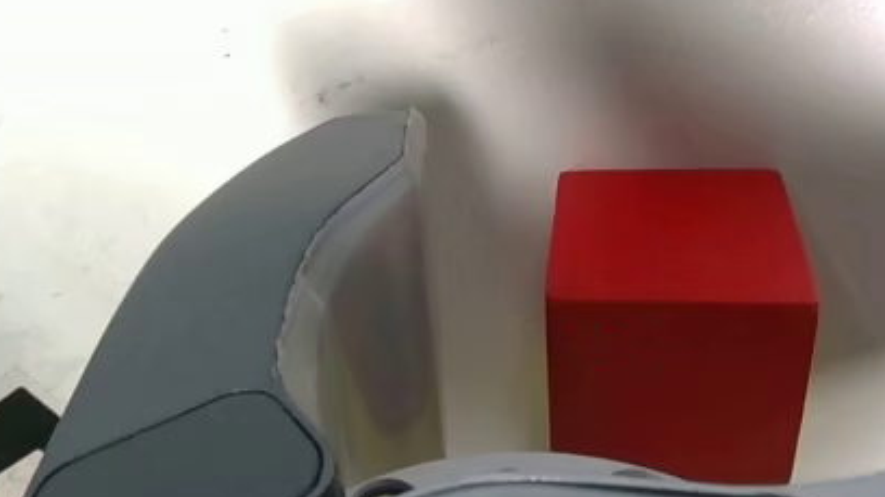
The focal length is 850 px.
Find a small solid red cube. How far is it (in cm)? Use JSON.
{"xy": [677, 272], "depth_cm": 13.2}
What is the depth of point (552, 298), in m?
0.13
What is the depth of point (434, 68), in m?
0.15
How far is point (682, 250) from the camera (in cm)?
13.6
